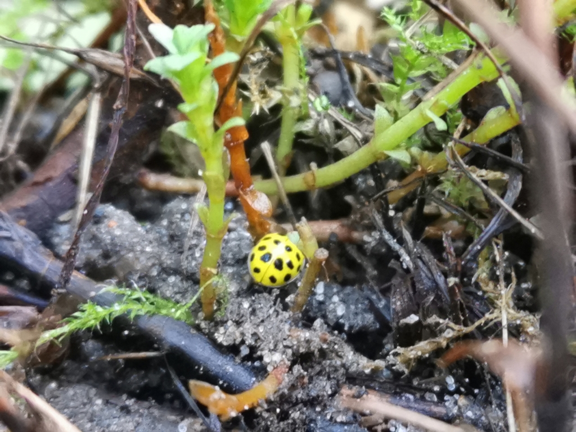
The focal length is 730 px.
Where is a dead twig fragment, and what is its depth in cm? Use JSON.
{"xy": [491, 193], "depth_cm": 5.0}
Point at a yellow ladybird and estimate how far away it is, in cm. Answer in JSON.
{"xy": [274, 260], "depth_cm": 5.3}
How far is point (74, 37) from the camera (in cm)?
6.4
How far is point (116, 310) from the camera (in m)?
0.049
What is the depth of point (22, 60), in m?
0.063
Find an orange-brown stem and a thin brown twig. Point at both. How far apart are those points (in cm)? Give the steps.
Orange-brown stem: pixel (238, 400), depth ~ 4.7 cm
Thin brown twig: pixel (88, 152), depth ~ 5.7 cm
Offset across the image ~ 2.1 cm
Depth offset = 5.7 - 4.7 = 1.0 cm
Distance = sqrt(offset across the image**2 + depth offset**2) = sqrt(2.1**2 + 1.0**2) = 2.3 cm
